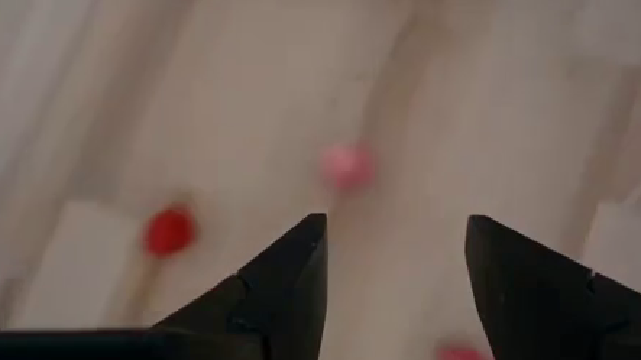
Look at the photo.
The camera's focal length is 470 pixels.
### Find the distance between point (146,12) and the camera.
26.3cm

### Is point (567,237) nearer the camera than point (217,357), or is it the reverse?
point (217,357)

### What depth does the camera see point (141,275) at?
26.3cm

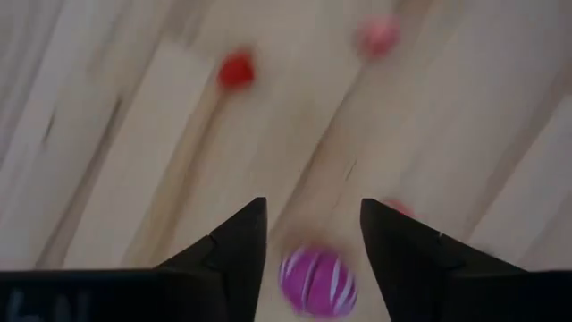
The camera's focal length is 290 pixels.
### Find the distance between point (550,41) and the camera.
20.6cm

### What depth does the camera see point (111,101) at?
21.2cm

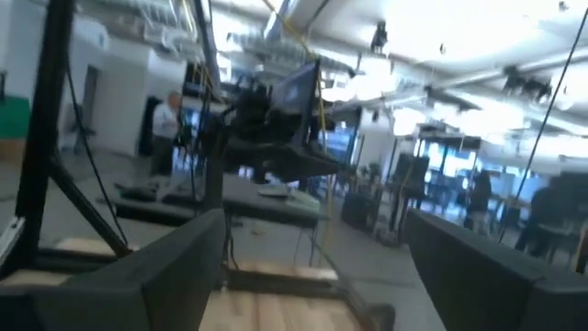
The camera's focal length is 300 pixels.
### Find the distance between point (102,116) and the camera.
453.5cm

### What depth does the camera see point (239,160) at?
51.2cm

